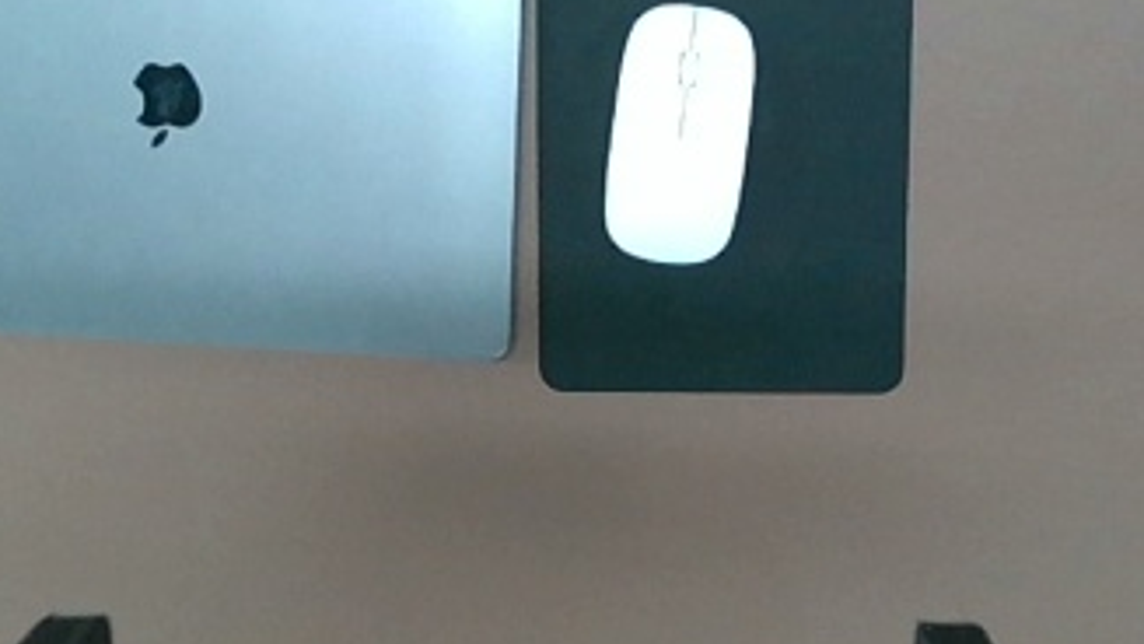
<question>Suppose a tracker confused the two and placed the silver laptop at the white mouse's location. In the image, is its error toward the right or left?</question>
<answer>Right.</answer>
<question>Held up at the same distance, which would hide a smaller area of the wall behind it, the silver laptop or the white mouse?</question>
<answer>The white mouse.</answer>
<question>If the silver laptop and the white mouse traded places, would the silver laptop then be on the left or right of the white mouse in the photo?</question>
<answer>Right.</answer>
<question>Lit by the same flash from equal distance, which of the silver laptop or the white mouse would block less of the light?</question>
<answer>The white mouse.</answer>
